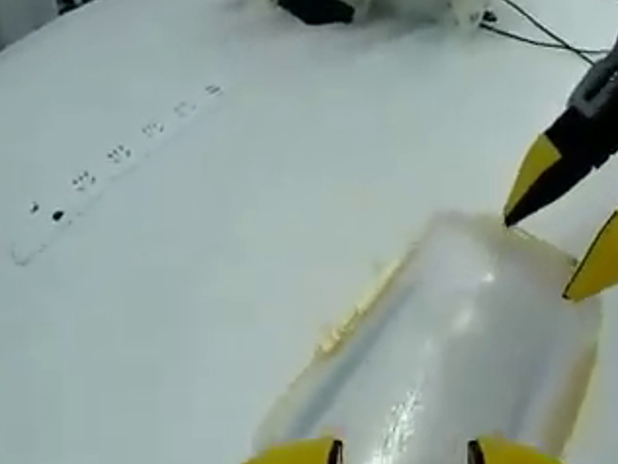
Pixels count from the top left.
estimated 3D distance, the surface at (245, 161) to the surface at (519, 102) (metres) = 0.327
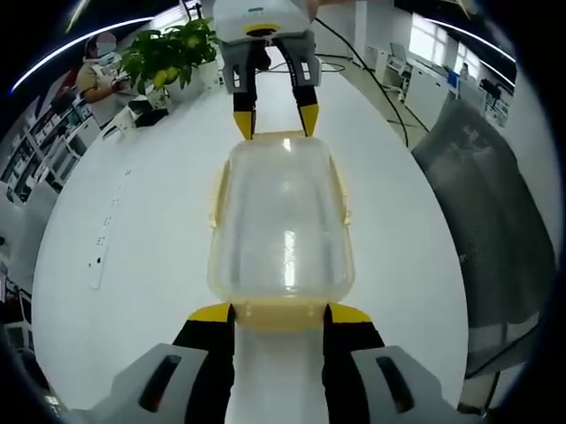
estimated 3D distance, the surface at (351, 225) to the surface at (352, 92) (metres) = 0.467
